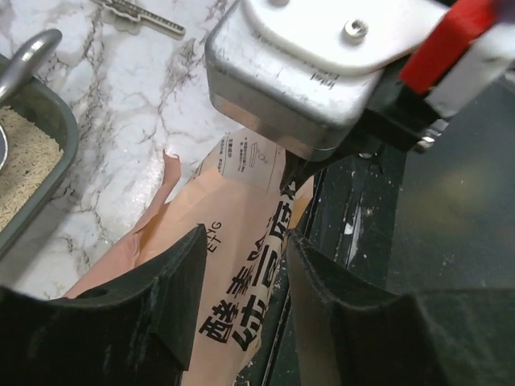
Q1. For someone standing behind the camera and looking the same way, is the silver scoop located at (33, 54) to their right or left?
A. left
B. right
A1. A

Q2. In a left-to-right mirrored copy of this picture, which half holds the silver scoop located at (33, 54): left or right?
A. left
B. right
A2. B

